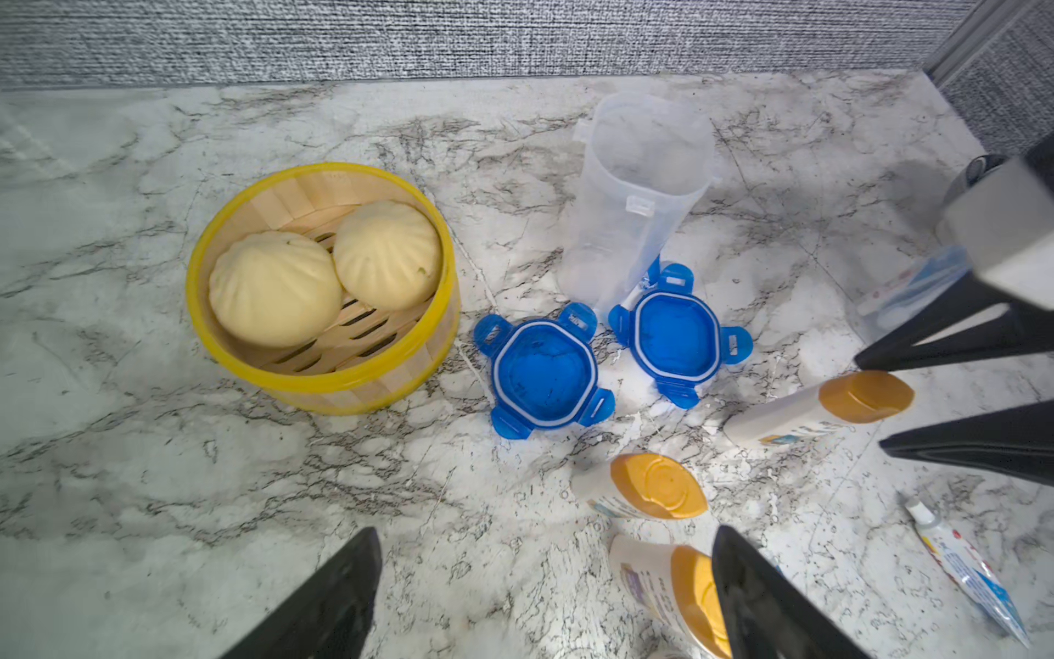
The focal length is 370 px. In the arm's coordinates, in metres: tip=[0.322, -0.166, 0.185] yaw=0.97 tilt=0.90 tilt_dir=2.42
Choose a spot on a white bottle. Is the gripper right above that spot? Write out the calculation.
White bottle: at (865, 396)
Going straight down, the gripper lands at: (501, 525)
Error right in the picture ≈ 0.182 m
Error up in the picture ≈ 0.058 m
Picture right, in the arm's axes = (cos(yaw), sin(yaw)) = (cos(0.97), sin(0.97)) = (0.565, 0.825)
Picture up, in the arm's axes = (-sin(yaw), cos(yaw)) = (-0.825, 0.565)
Move = error right × picture right + error up × picture up = 0.182 × (0.565, 0.825) + 0.058 × (-0.825, 0.565) = (0.055, 0.183) m
Target = tip + move = (0.322, -0.166) + (0.055, 0.183) = (0.377, 0.017) m
Distance to move = √(0.055² + 0.183²) = 0.191 m
Lined up (within 0.02 m)? 0.191 ≥ 0.02, so no
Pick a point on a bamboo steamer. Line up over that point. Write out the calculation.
Bamboo steamer: at (283, 204)
Going straight down, the gripper lands at: (501, 525)
Error right in the picture ≈ -0.170 m
Error up in the picture ≈ 0.201 m
Picture right, in the arm's axes = (cos(yaw), sin(yaw)) = (cos(0.97), sin(0.97)) = (0.565, 0.825)
Picture up, in the arm's axes = (-sin(yaw), cos(yaw)) = (-0.825, 0.565)
Move = error right × picture right + error up × picture up = -0.170 × (0.565, 0.825) + 0.201 × (-0.825, 0.565) = (-0.262, -0.027) m
Target = tip + move = (0.322, -0.166) + (-0.262, -0.027) = (0.060, -0.193) m
Distance to move = √((-0.262)² + (-0.027)²) = 0.263 m
Lined up to begin with (within 0.02 m)? 0.263 ≥ 0.02, so no
